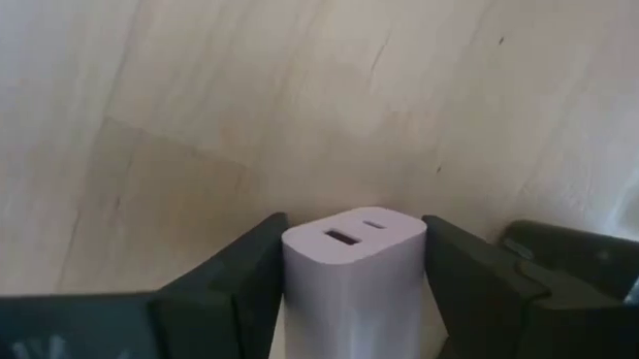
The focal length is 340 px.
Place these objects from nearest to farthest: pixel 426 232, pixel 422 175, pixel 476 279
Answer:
pixel 476 279, pixel 426 232, pixel 422 175

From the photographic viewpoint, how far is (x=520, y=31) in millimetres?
109

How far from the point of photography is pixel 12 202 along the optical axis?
0.291 ft

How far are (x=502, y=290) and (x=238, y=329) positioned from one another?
50 mm

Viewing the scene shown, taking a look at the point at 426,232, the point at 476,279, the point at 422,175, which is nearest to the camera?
the point at 476,279

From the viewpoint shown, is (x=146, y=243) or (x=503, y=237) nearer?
(x=146, y=243)

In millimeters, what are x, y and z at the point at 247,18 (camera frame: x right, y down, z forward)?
(-19, -44, 91)

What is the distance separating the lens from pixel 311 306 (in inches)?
3.19

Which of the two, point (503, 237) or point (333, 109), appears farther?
point (503, 237)

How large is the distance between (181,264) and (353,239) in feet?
0.178

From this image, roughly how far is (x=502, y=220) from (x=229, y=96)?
106 mm

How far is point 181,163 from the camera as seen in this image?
9.6 centimetres

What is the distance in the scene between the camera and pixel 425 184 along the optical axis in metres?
0.115

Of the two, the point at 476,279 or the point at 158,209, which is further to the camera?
the point at 158,209

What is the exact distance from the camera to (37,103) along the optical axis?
85mm

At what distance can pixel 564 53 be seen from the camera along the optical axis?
115mm

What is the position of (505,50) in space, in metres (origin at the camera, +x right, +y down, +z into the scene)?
(0.061, -0.043, 0.110)

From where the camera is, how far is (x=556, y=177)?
127mm

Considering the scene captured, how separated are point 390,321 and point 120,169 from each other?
0.276ft

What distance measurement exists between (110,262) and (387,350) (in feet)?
0.271

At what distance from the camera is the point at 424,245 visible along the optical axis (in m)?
0.092

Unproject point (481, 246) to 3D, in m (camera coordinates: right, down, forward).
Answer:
(0.039, 0.016, 0.081)

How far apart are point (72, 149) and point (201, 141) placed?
1.30 inches
